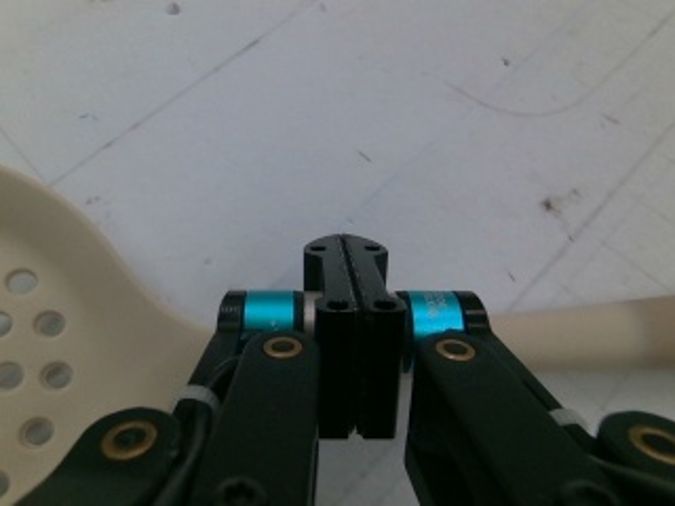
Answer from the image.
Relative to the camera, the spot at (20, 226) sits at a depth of 0.096 m.
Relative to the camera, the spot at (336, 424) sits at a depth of 0.079 m.
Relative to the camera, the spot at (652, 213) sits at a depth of 0.139 m.
